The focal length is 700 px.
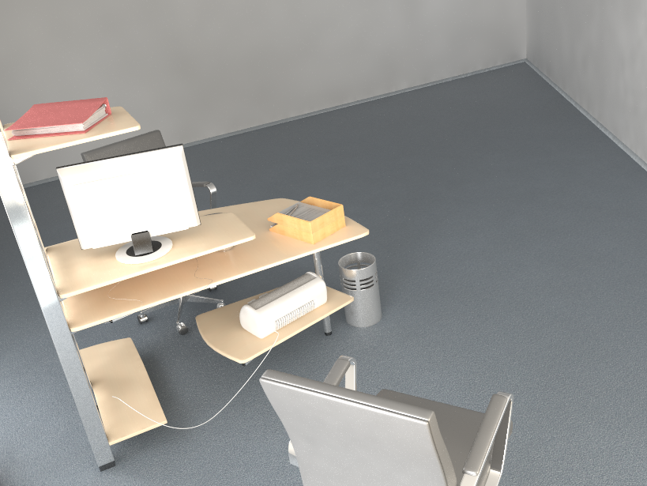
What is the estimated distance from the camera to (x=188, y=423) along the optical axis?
338cm

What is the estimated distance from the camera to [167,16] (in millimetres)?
6988

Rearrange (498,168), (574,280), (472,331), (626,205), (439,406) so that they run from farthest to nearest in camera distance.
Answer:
(498,168) → (626,205) → (574,280) → (472,331) → (439,406)

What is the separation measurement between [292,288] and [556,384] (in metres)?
1.35

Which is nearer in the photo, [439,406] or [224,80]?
[439,406]

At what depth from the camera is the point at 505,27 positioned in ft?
28.7

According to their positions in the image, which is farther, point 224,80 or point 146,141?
point 224,80

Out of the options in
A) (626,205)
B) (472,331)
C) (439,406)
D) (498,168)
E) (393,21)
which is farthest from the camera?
(393,21)

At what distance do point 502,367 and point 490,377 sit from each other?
10 cm

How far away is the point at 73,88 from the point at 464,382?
5.14 metres

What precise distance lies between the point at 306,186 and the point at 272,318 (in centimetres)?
274

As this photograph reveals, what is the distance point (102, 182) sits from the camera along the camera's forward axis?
2.91 meters

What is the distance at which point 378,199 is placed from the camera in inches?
218

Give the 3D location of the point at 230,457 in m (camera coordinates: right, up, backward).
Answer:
(-0.41, -0.95, -3.12)

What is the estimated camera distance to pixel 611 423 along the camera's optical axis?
9.81ft

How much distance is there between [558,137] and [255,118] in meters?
3.25

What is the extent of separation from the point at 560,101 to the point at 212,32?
3.68 meters

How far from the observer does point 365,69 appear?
8107 millimetres

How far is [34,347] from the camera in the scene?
420 cm

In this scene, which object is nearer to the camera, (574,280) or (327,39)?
(574,280)

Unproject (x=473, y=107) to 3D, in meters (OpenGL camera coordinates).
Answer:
(1.60, 1.44, -7.45)

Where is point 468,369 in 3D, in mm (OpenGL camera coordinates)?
(717, -627, -3455)

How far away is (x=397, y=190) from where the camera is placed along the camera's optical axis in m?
5.66
